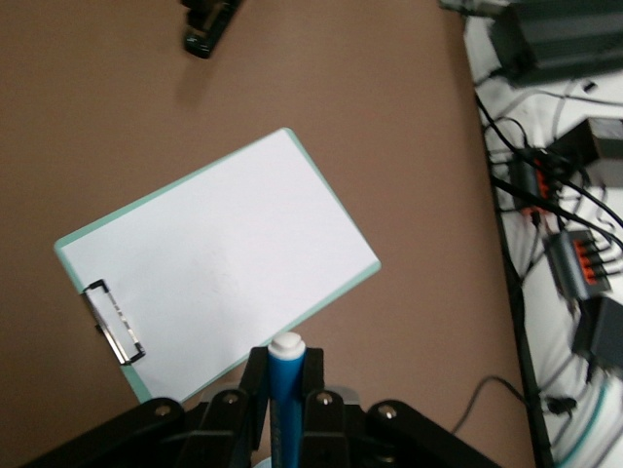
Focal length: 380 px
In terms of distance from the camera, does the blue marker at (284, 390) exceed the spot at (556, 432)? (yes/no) no
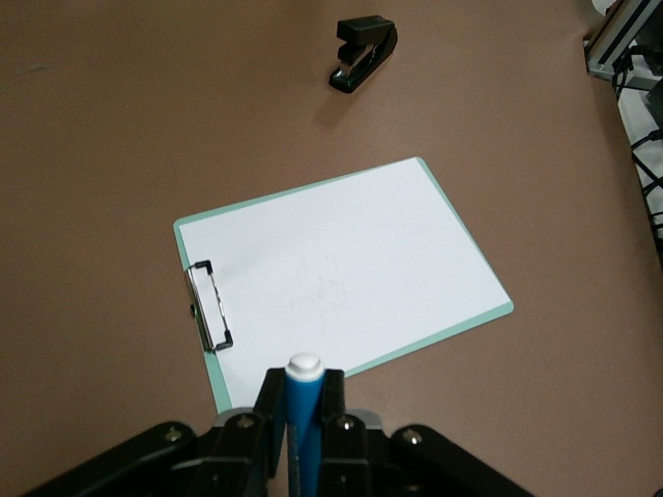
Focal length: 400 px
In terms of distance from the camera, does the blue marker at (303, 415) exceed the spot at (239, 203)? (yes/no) no
